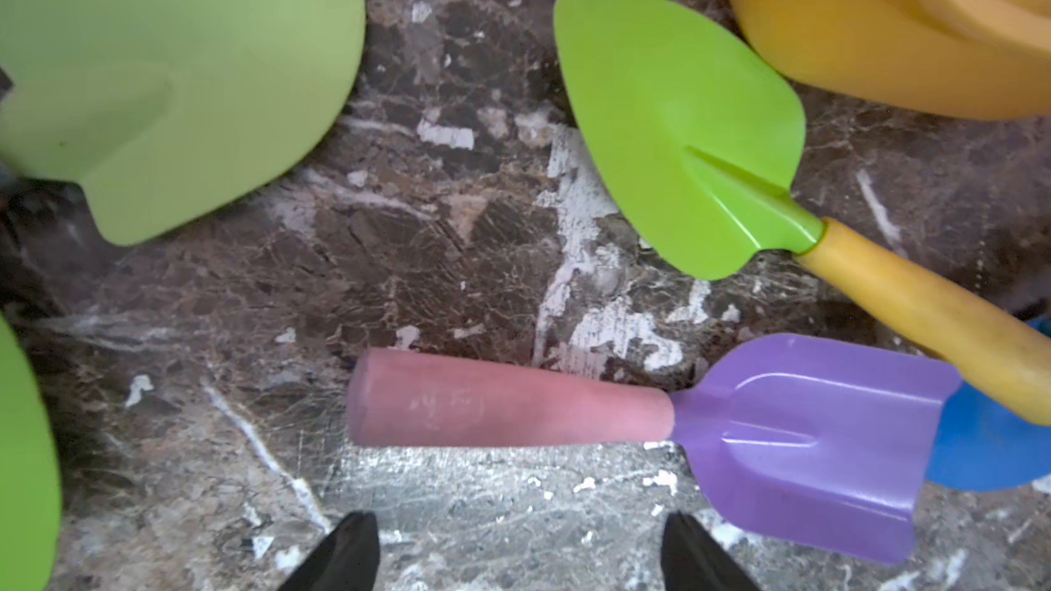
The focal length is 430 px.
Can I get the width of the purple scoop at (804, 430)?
4 inches.
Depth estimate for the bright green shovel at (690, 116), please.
6 inches.
